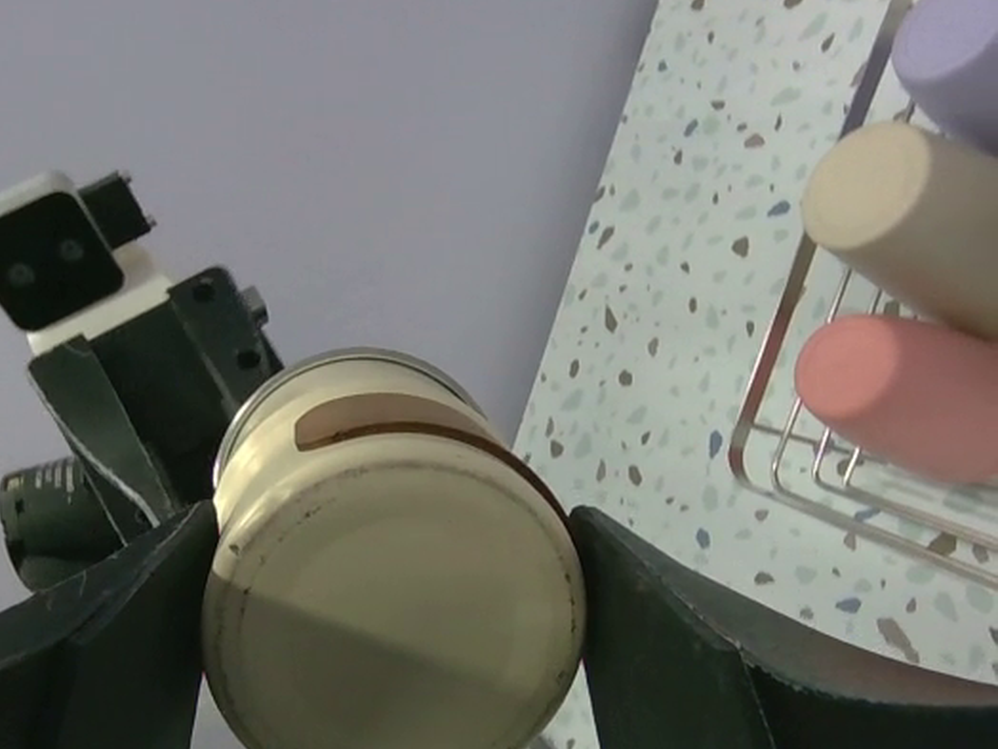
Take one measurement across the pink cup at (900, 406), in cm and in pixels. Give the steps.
Real span: about 6.9 cm
Edge pixels: (883, 458), (929, 322)
Apparent span = sqrt((929 - 883)^2 + (458 - 322)^2) = 144 px
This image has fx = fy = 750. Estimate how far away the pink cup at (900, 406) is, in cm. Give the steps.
Depth = focal length * real span / apparent span = 750 * 6.9 / 144 = 35.9 cm
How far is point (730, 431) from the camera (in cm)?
56.7
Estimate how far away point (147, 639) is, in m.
0.105
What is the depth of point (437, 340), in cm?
78.8
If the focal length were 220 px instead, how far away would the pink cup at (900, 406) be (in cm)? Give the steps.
Depth = focal length * real span / apparent span = 220 * 6.9 / 144 = 10.5 cm
